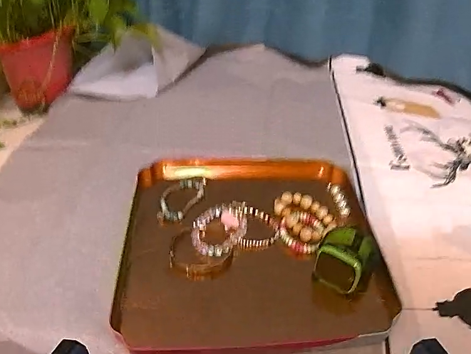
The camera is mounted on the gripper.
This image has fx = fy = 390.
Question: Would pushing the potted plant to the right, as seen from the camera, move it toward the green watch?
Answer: yes

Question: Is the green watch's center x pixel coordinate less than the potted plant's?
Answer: no

